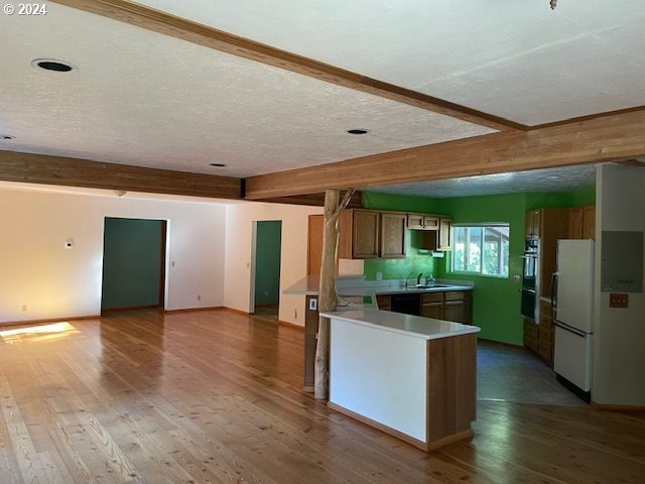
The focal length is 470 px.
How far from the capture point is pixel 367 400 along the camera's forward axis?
13.6 feet

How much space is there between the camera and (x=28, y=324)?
8195mm

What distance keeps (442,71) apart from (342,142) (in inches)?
66.7

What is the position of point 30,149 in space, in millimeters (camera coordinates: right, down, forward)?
(-2674, -845, 4293)

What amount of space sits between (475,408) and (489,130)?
2300mm

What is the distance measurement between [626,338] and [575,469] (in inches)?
73.8

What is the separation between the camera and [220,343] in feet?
23.4

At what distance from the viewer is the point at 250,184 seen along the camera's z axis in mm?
5883

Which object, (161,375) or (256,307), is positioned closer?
(161,375)

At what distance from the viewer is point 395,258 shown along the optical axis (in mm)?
7414

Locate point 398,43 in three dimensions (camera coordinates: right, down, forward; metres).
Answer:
(0.30, -0.77, 1.82)

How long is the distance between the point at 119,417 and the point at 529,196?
6118 millimetres

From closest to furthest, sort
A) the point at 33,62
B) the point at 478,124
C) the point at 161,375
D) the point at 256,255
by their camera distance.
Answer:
the point at 33,62 → the point at 478,124 → the point at 161,375 → the point at 256,255

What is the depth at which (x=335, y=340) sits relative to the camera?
457 cm

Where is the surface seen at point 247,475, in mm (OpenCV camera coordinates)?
(-506, 1573, 3158)

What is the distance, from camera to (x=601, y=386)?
4613 mm

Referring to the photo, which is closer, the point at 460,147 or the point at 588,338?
the point at 460,147

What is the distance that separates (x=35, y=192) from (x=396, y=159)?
277 inches

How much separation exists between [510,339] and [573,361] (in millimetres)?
2232

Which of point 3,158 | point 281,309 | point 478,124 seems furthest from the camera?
point 281,309

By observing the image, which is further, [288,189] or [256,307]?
[256,307]

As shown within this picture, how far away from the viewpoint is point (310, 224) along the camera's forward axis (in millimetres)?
8398

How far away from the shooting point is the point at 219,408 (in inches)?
173
